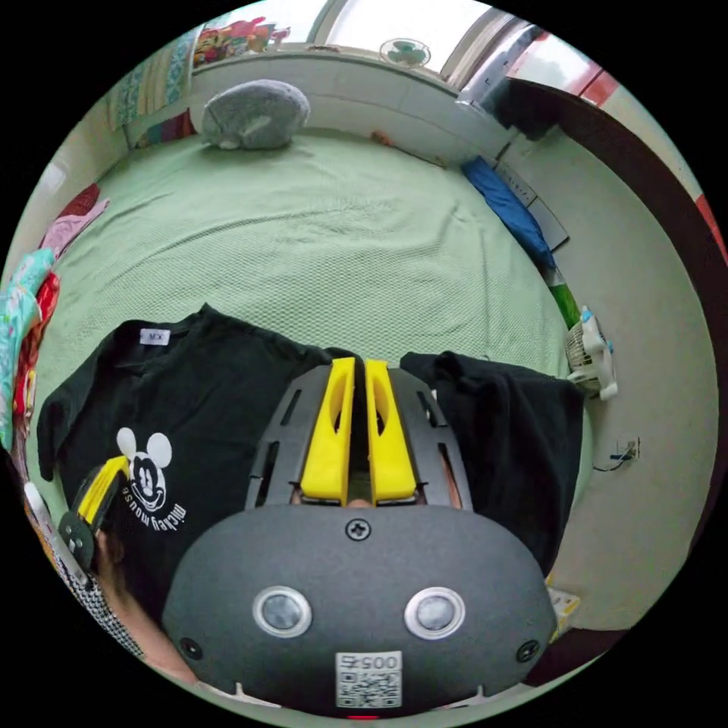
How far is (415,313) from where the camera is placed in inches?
15.99

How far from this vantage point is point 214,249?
0.335 m

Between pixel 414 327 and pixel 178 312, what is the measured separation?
439 millimetres

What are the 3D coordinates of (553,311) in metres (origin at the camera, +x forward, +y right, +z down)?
(0.655, 0.781, -0.233)

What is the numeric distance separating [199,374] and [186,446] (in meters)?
0.112

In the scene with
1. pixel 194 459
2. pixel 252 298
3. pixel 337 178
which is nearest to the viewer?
pixel 194 459

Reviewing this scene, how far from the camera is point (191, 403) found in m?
0.255

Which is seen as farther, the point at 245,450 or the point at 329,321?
the point at 329,321

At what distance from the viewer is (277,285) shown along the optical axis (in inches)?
13.59

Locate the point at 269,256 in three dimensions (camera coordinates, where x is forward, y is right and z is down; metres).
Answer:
(0.364, -0.192, -0.220)

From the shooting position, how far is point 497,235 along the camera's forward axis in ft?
2.272

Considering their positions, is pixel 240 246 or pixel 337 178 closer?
pixel 240 246

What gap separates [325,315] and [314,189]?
1.511 ft

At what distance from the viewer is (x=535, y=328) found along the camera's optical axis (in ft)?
1.802

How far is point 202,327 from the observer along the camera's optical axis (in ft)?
0.910

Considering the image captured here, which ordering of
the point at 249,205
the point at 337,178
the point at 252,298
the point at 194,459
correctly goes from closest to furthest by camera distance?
the point at 194,459 → the point at 252,298 → the point at 249,205 → the point at 337,178

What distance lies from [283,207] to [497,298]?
63.4 centimetres

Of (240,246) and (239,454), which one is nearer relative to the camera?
(239,454)

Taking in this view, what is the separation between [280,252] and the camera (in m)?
0.374

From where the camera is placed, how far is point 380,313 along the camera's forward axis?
1.263ft

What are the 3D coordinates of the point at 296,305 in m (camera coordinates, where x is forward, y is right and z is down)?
(0.347, -0.121, -0.108)

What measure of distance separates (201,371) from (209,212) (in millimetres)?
433

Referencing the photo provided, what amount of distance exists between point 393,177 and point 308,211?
1.534ft
